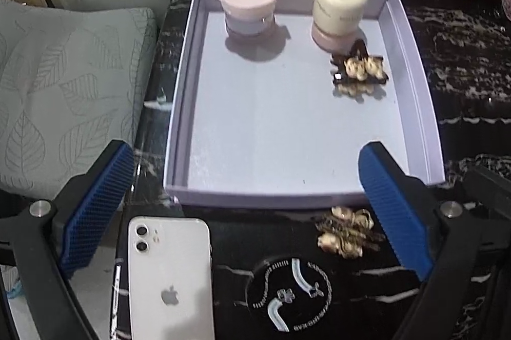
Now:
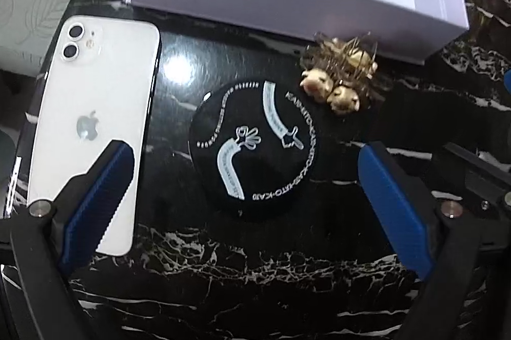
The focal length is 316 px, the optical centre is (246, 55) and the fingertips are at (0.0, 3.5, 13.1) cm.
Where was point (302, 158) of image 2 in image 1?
[323, 300]
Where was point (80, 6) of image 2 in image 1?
[137, 205]
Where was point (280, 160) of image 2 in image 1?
[309, 305]
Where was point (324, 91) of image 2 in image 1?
[335, 249]
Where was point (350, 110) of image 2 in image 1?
[356, 257]
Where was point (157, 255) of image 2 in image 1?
out of view
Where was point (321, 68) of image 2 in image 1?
[332, 233]
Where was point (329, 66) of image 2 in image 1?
[338, 232]
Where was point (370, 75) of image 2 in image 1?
[369, 230]
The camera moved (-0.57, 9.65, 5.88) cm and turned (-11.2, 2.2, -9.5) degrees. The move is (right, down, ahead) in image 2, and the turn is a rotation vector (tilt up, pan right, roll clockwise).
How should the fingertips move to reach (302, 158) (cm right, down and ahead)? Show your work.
Match in image 1: (323, 300)
Lens distortion: too large to triangulate
Depth ≈ 14.4 cm
Right of the camera ≈ 2.7 cm
Down from the camera ≈ 5.0 cm
From the fingertips = (right, down, depth) - fingertips = (2.7, 5.0, 14.4) - (0.0, 3.5, 13.1) = (2.7, 1.5, 1.3) cm
Is that point where the fingertips would close? maybe
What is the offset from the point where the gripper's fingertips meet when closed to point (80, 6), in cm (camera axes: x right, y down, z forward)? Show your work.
Match in image 1: (137, 205)
Lens distortion: too large to triangulate
Depth ≈ 19.2 cm
Right of the camera ≈ -11.3 cm
Down from the camera ≈ -3.3 cm
From the fingertips = (right, down, depth) - fingertips = (-11.3, -3.3, 19.2) - (0.0, 3.5, 13.1) = (-11.3, -6.8, 6.1) cm
Is that point where the fingertips would close? no
